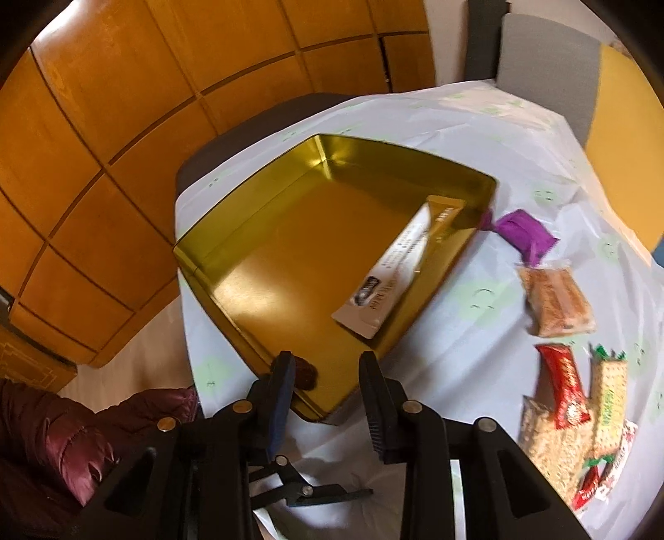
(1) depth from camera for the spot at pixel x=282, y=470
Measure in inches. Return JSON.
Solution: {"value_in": 5.6}
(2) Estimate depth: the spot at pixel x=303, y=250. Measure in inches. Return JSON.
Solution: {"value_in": 10.7}
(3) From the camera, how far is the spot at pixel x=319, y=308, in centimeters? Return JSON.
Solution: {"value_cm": 23.0}
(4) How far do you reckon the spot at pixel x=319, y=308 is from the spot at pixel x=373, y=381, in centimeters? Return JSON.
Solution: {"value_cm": 14.0}
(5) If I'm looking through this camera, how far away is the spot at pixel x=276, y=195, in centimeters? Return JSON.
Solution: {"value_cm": 34.6}
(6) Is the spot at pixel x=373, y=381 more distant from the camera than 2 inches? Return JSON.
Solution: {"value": true}
